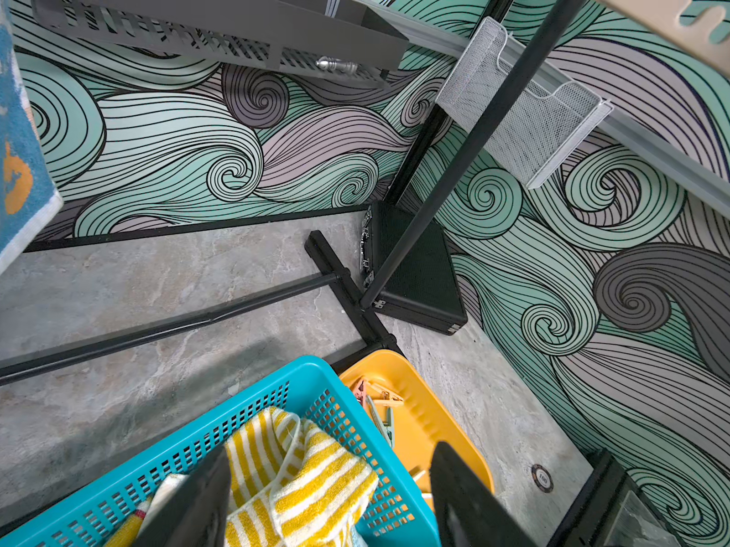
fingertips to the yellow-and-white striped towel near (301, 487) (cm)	2.6 left, 19.2 down, 10.4 forward
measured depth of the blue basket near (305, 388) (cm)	41.4
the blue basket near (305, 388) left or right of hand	left
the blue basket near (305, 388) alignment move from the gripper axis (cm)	3.5 left, 22.2 down
